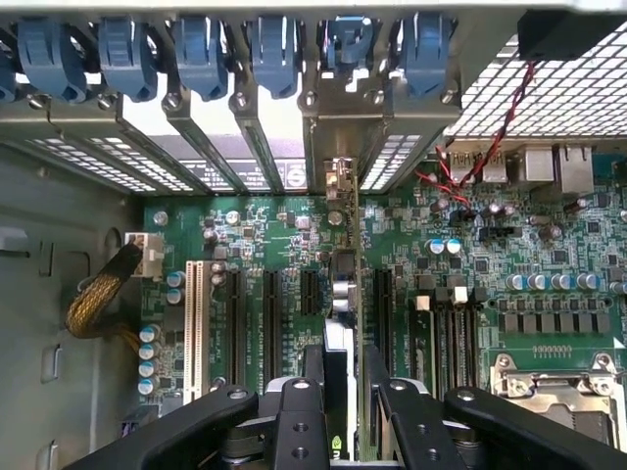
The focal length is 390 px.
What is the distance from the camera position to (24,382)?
140 mm

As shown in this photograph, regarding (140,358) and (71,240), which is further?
(140,358)

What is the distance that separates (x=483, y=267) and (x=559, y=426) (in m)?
0.134

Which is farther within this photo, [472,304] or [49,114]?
[472,304]

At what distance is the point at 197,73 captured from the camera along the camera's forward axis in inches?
4.02

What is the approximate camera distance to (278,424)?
0.091m

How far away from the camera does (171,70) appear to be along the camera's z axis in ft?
0.356

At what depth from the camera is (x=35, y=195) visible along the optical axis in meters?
0.146

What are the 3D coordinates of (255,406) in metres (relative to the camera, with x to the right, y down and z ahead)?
(-0.016, 0.046, 0.106)

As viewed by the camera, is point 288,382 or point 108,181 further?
point 108,181

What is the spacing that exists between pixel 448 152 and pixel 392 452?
0.158 m

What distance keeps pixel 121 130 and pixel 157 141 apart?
0.050 feet

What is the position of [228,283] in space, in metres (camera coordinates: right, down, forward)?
(-0.047, 0.024, 0.212)

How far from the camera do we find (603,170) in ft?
0.717

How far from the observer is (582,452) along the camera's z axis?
79 mm

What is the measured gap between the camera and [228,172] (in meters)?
0.178

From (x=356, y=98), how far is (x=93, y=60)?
0.075m
